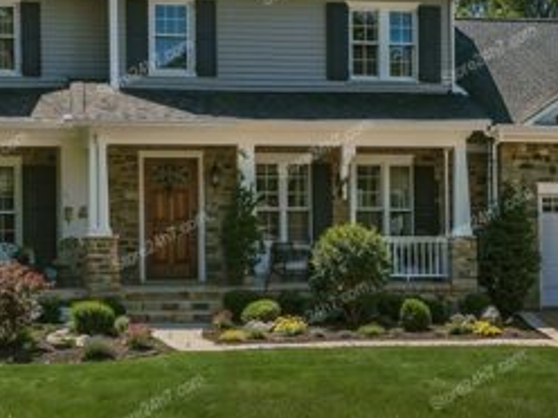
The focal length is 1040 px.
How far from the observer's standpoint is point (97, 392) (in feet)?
31.3

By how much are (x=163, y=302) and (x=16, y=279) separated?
4430 mm

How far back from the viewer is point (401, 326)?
586 inches

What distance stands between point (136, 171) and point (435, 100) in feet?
18.0

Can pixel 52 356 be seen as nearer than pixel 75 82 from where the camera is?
Yes

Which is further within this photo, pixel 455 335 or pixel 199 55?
pixel 199 55

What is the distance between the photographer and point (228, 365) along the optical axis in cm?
1077

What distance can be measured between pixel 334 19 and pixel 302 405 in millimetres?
10807

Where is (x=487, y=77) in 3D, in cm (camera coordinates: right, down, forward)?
(399, -253, 2008)

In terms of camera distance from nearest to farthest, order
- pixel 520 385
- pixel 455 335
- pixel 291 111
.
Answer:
pixel 520 385, pixel 455 335, pixel 291 111

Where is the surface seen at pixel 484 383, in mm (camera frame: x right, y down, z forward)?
(2026, 1720, 10350)

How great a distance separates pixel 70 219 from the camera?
17452mm

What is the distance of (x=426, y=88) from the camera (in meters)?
19.0

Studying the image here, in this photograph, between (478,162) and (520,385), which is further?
(478,162)

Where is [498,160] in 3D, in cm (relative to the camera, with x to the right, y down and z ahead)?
(375, -83, 1795)

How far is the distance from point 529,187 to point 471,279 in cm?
229

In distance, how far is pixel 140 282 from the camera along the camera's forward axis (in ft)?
56.9

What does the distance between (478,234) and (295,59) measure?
178 inches

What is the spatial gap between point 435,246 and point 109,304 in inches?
218

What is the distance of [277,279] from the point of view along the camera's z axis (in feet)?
57.2

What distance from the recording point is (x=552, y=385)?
1037 cm

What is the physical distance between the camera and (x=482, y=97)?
19.1 meters

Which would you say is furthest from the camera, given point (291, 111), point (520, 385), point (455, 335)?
point (291, 111)
